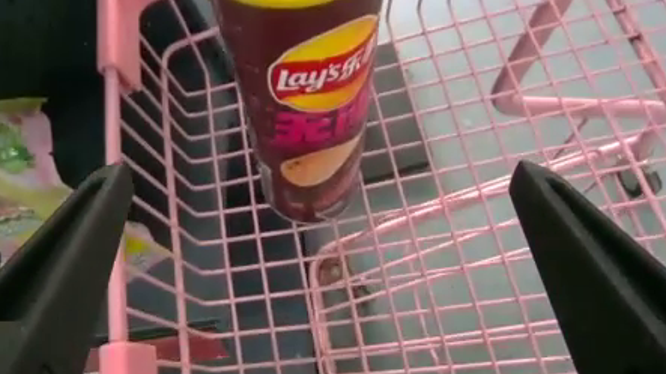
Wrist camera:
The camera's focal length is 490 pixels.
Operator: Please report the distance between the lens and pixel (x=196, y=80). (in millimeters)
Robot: The depth is 518 millimeters.
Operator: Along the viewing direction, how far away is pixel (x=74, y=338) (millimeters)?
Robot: Maybe 85 millimeters.
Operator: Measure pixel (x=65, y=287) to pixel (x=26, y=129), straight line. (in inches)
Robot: I get 10.0 inches.
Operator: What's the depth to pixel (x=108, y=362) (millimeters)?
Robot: Around 191 millimeters.
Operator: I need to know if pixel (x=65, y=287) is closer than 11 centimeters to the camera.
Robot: yep
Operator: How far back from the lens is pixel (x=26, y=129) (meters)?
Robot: Approximately 0.286 meters.
